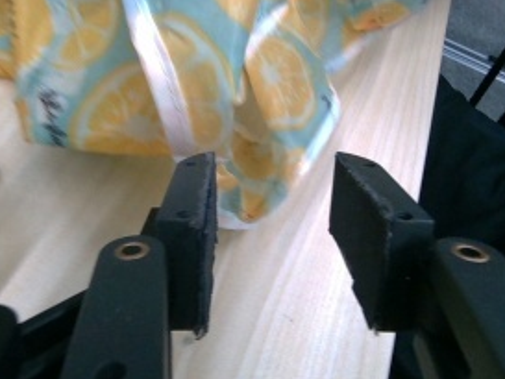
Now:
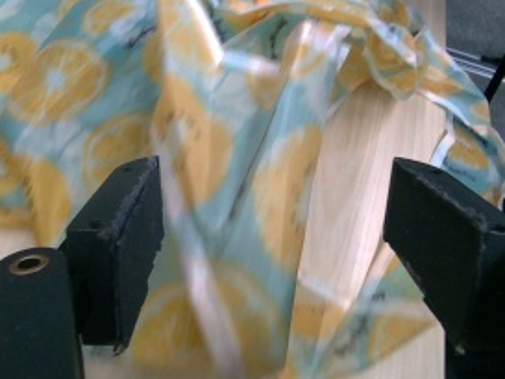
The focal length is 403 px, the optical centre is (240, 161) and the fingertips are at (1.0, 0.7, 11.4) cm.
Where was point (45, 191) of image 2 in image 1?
[29, 17]
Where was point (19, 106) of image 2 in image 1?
out of view
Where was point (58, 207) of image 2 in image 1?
[42, 36]
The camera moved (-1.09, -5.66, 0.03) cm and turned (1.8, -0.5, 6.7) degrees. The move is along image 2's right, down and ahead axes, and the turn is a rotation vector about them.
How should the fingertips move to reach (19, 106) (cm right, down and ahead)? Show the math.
Same point in image 1: out of view, so can't triangulate
Depth by eye ≈ 20.2 cm
Right of the camera = (x - centre x) × depth / focal length = (19 - 240) × 20.2 / 403 = -11.1 cm
Down from the camera = (y - centre y) × depth / focal length = (106 - 161) × 20.2 / 403 = -2.8 cm
From the fingertips = (right, down, depth) - fingertips = (-11.1, -2.8, 20.2) - (1.0, 0.7, 11.4) = (-12.1, -3.5, 8.8) cm
Between the fingers? no
